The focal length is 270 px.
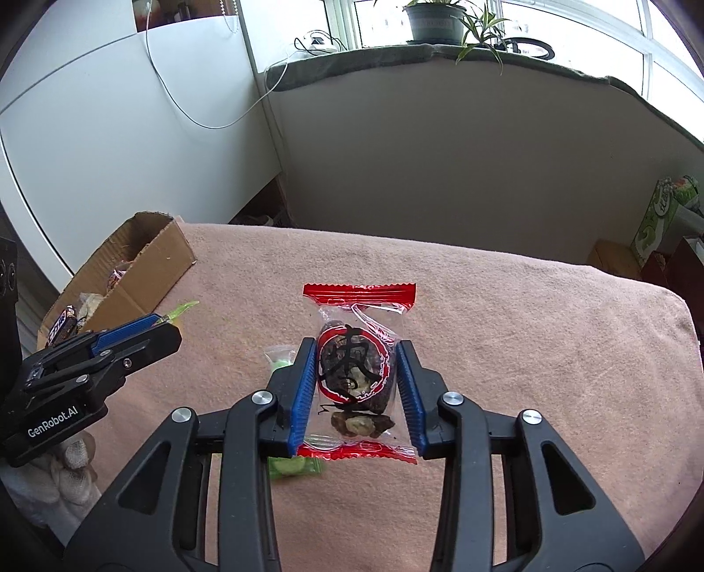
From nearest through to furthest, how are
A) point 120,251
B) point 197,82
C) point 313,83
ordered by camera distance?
point 120,251, point 197,82, point 313,83

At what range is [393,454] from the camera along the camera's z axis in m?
0.10

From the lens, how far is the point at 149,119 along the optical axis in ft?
1.10

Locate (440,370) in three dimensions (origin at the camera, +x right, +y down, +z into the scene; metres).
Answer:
(0.059, 0.062, 0.169)

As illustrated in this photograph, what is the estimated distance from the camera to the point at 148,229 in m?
0.34

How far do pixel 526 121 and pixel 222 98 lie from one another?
2.277ft

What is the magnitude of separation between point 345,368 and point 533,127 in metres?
0.63

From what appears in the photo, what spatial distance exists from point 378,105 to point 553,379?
615 millimetres

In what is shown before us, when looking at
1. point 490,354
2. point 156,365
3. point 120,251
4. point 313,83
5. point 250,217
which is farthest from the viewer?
point 250,217

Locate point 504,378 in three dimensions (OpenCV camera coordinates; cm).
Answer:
(10.2, 6.8, 15.5)

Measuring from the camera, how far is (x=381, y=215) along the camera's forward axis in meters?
0.76

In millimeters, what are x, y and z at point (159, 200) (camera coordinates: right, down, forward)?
(-380, -153, 416)

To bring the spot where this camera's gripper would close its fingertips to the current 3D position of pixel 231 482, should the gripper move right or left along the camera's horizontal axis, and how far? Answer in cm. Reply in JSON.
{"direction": "left", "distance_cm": 2.9}

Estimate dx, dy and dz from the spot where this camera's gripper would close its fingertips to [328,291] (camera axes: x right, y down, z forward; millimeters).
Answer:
(-13, -30, 1)

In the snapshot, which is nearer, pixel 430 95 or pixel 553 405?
pixel 553 405

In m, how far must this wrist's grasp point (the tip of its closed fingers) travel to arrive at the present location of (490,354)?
0.10

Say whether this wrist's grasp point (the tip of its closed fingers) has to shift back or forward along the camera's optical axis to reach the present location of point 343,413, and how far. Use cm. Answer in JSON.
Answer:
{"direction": "back", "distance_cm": 2.9}

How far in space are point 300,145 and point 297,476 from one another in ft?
2.45

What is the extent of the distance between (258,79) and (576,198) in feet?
2.92

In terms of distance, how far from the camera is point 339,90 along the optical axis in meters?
0.53

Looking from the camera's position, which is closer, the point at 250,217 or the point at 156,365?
the point at 156,365

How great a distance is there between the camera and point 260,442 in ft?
0.20

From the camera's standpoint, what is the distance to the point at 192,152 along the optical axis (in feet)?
1.51

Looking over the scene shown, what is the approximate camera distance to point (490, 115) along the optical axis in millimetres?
453

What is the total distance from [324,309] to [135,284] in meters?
0.24

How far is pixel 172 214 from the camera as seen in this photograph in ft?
1.49

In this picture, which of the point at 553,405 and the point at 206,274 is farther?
the point at 206,274
